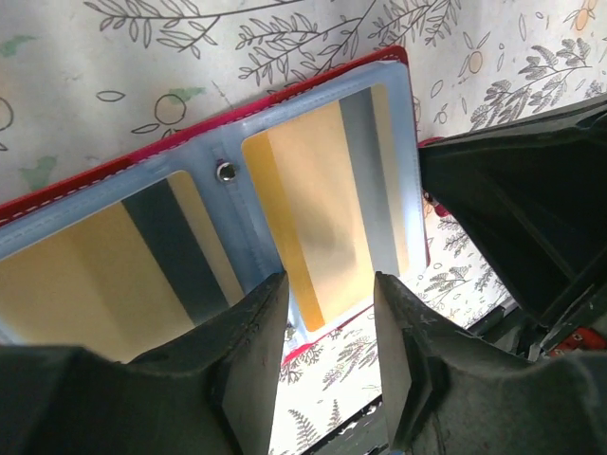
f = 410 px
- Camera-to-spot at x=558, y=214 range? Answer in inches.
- around 4.7 inches
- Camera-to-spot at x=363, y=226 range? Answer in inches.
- around 6.2 inches
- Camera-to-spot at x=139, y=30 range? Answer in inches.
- around 4.1 inches
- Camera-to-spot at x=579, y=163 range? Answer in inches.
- around 4.2 inches
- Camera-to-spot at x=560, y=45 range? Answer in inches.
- around 8.0 inches
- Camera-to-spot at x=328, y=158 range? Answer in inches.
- around 5.4 inches
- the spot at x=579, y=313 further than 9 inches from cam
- no
